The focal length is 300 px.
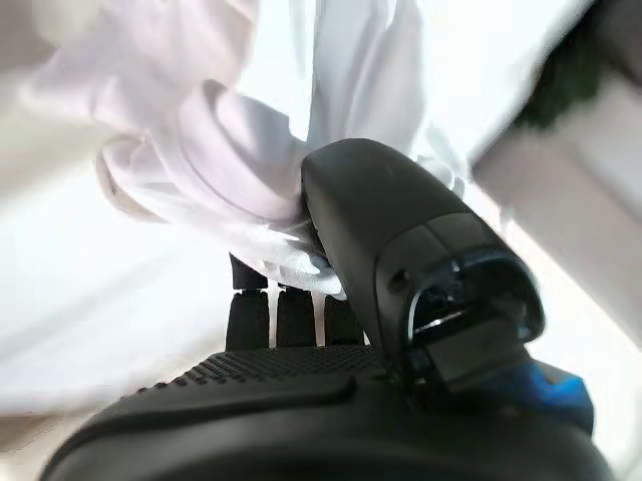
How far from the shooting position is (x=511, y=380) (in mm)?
46

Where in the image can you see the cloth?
(240, 159)
